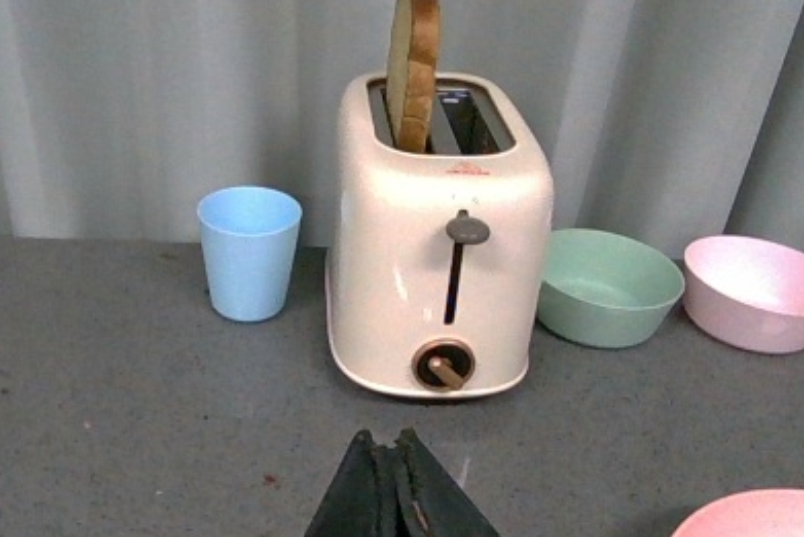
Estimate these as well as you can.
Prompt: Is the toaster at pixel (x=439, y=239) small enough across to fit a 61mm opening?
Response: No

